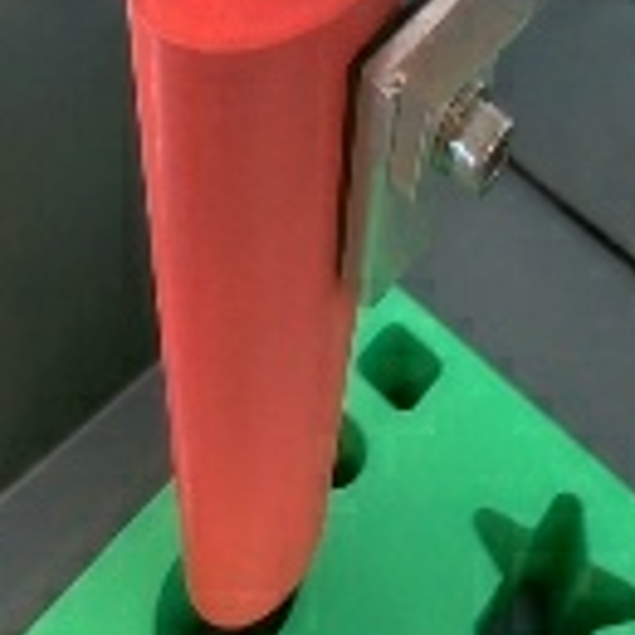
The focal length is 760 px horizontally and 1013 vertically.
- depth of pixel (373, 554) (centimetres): 25.4
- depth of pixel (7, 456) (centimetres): 30.9
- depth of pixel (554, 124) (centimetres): 41.6
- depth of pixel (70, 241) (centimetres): 30.5
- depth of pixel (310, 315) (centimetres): 13.7
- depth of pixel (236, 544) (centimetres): 17.7
